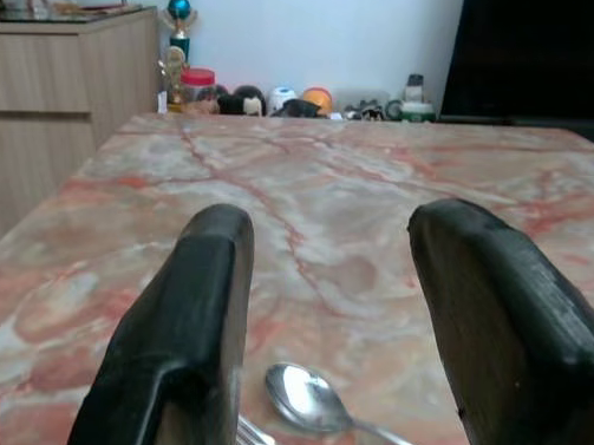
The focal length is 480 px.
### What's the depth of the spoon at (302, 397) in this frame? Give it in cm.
29.0 centimetres.

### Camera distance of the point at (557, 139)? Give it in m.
0.929 metres.

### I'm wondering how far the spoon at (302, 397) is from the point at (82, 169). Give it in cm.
52.4 centimetres.

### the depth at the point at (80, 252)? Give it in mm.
466 millimetres.

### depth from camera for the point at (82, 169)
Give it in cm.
66.8 centimetres.

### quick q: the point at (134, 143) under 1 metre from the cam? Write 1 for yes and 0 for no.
1

